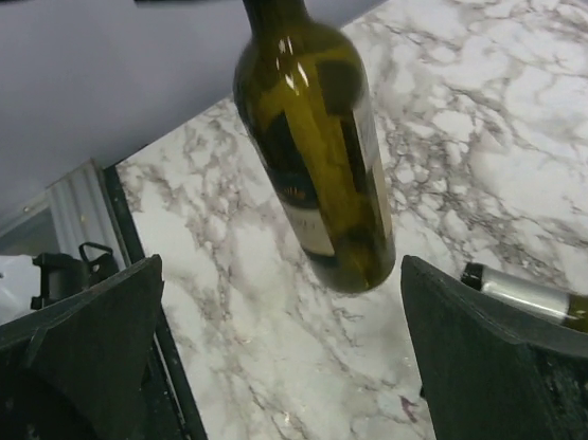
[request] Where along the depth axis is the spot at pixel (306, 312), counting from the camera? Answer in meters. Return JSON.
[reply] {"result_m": 0.492}
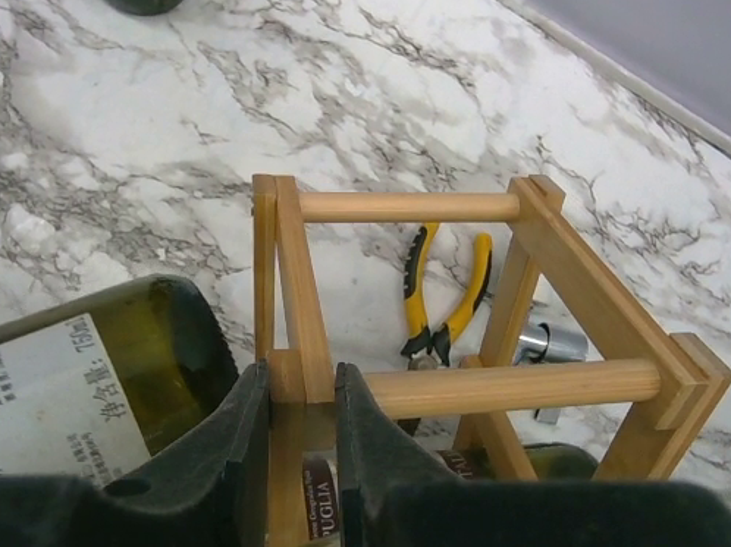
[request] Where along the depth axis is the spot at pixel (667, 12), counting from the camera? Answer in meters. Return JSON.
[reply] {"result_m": 0.430}
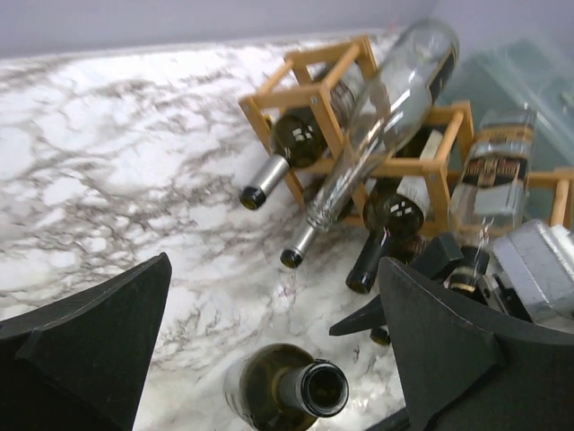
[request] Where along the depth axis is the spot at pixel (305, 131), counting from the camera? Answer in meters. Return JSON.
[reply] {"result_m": 0.425}
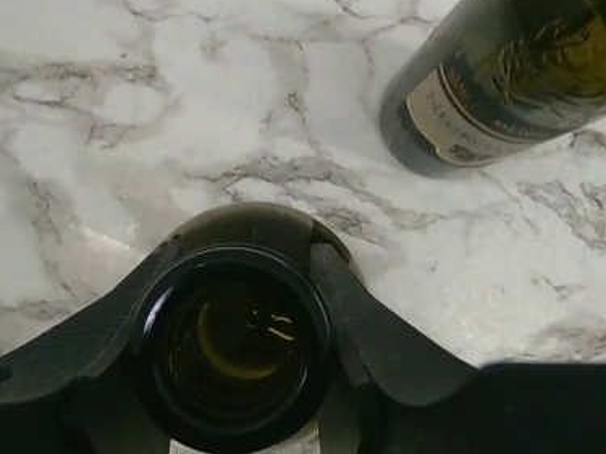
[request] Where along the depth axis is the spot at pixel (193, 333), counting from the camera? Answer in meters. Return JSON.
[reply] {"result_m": 0.092}
